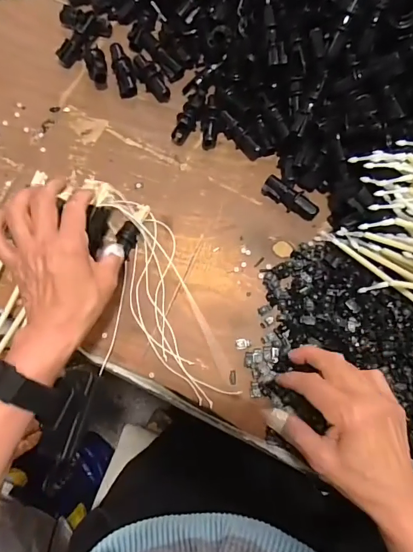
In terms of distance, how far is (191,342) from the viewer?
42.6 cm

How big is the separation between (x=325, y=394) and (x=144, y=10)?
1.626 feet

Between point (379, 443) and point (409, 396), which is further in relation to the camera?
point (409, 396)

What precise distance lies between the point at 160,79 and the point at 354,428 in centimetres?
43.2

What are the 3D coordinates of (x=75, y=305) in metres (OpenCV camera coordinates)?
(-0.106, 0.024, 0.334)

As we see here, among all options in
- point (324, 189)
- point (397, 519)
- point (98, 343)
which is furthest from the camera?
point (324, 189)

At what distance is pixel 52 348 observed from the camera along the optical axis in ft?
1.058

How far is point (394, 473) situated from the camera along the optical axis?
0.947 ft

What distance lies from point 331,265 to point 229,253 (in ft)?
0.354

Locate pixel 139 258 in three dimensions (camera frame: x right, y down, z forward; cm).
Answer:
(-7.3, -1.9, 45.0)

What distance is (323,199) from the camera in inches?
18.67

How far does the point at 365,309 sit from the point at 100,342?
272mm

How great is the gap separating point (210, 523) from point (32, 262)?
273 millimetres

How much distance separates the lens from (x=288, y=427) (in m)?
0.328

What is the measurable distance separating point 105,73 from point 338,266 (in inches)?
14.20

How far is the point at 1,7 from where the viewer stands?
21.43 inches

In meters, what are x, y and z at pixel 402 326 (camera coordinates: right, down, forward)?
(0.194, 0.050, 0.410)

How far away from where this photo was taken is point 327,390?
31.6 centimetres

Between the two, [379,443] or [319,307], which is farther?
[319,307]

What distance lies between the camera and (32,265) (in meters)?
0.340

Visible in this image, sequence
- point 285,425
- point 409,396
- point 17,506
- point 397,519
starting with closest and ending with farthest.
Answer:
point 397,519 → point 285,425 → point 409,396 → point 17,506

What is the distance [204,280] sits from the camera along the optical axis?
447mm
